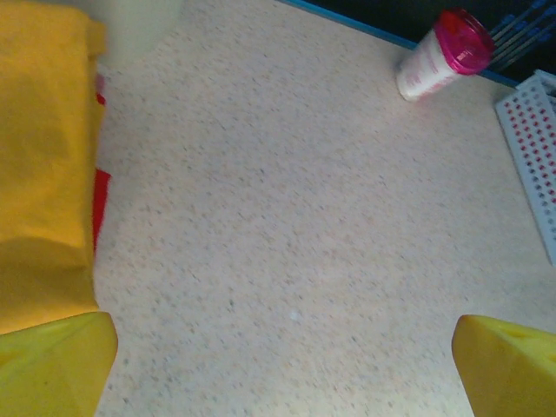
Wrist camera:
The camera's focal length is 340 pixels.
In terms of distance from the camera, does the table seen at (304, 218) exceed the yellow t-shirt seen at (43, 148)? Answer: yes
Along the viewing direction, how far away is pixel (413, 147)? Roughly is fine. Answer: 0.49m
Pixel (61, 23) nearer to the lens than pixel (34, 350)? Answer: no
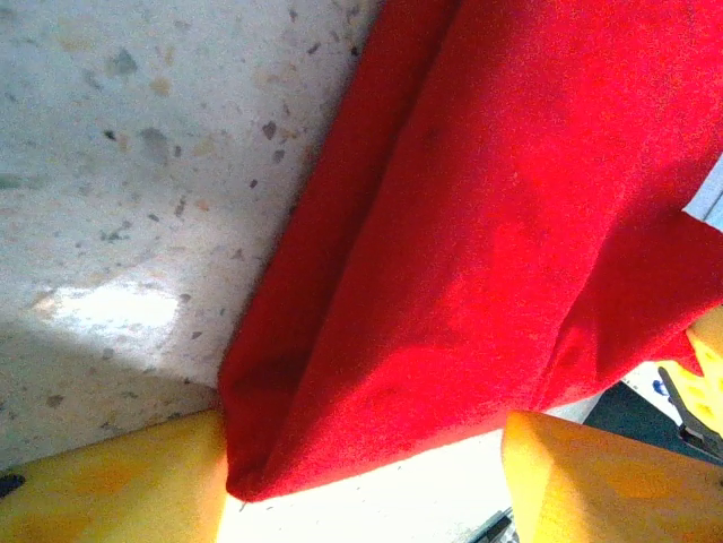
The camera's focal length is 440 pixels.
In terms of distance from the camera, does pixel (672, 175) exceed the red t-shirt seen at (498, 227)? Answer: yes
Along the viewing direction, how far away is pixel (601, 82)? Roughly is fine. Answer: 0.11m
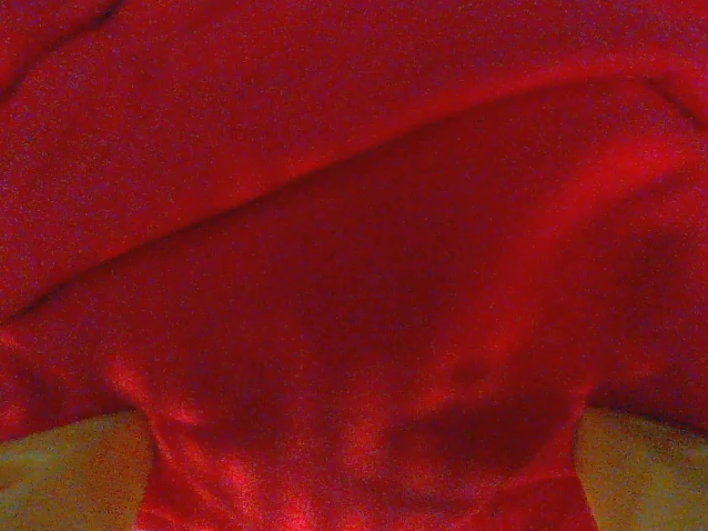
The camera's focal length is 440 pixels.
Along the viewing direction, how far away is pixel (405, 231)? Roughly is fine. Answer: 0.08m
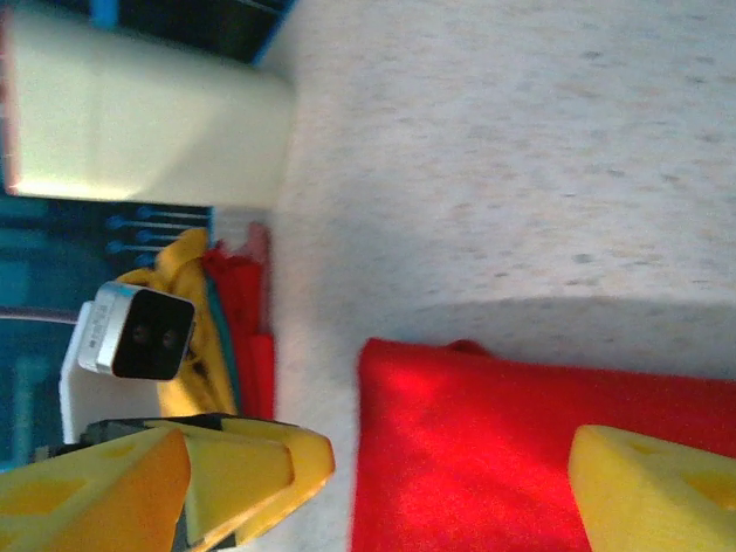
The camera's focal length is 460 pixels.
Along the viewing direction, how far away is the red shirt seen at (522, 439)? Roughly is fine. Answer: 0.14m
